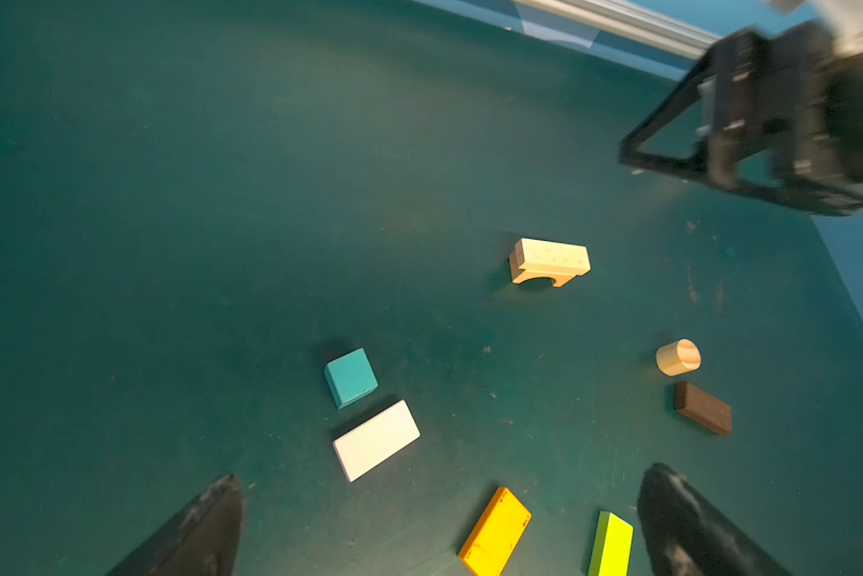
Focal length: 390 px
Looking at this image, is the teal cube at (352, 381) placed to the right or the left of the lime green brick at (614, 530)? Answer in JSON. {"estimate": "left"}
The lime green brick at (614, 530) won't move. To reach it, does the teal cube at (352, 381) go up or down in the image? Answer in JSON. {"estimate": "down"}
